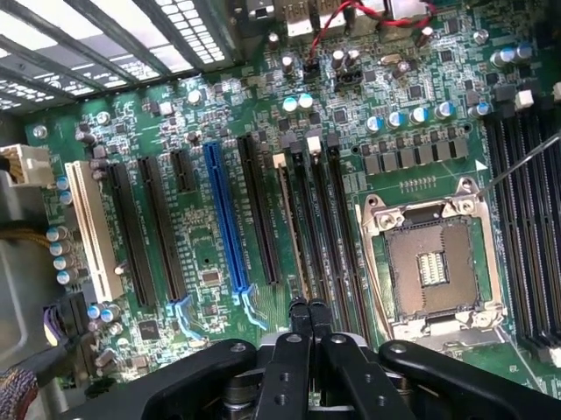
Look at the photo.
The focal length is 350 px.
Input: What's the camera's distance to the ram? (Unit: centimetres) Use a full sentence.
Output: The camera is separated from the ram by 20.9 centimeters.
Input: To grasp the empty processor socket, what opening width is needed? (Unit: centimetres) Use a full sentence.
Output: The width of the empty processor socket is 4.8 centimeters.
Input: Could you work out the distance between the empty processor socket near x=431, y=262 and the ram near x=291, y=227? (Unit: centimetres) Use a full sentence.
Output: The empty processor socket and the ram are 8.8 centimeters apart.
